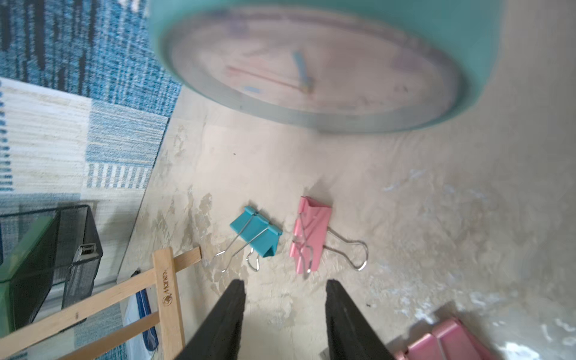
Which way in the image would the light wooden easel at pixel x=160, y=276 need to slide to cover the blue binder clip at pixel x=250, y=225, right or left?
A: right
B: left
A
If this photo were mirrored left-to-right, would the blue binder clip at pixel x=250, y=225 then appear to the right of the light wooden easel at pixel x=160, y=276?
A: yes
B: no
B
